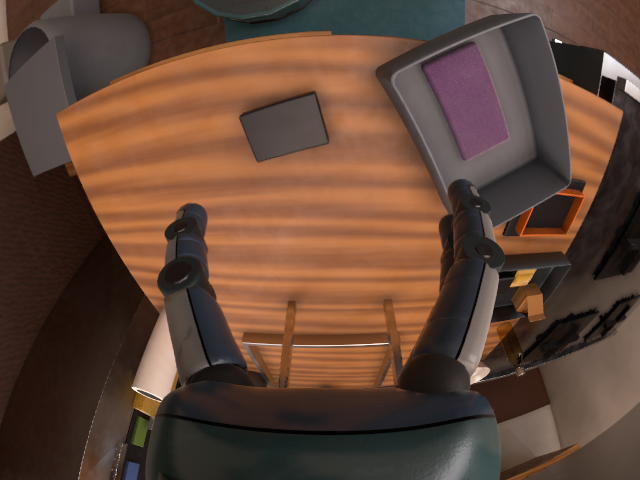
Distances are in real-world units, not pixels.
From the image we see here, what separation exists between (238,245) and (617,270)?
44.51 inches

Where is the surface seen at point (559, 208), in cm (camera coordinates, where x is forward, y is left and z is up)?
(33.9, -43.5, 5.7)

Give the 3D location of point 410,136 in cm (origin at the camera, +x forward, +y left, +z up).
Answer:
(29.9, -11.2, 12.9)

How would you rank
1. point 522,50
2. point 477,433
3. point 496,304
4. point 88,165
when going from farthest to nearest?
point 496,304
point 88,165
point 522,50
point 477,433

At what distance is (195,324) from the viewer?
6.3cm

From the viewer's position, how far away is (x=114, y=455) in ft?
2.094

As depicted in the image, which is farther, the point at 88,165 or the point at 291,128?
the point at 88,165

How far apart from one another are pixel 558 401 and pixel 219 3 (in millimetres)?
4159

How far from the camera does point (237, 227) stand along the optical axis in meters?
0.399

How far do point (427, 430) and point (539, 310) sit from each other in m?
0.642

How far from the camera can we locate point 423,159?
299 mm

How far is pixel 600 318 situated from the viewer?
0.710 meters

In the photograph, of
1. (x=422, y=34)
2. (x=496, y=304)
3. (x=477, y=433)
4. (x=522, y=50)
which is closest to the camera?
(x=477, y=433)

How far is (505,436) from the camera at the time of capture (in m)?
1.735

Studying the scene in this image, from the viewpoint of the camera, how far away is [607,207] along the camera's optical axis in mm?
351

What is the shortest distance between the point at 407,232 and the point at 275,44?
32.0cm

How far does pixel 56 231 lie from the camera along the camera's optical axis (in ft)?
3.684

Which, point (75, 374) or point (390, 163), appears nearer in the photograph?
point (390, 163)

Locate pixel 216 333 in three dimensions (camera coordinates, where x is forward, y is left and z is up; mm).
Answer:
(64, 27, -25)

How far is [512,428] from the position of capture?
5.832 feet

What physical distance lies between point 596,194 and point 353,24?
103.7cm

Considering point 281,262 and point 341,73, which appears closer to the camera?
point 341,73

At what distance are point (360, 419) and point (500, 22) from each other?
0.292 metres
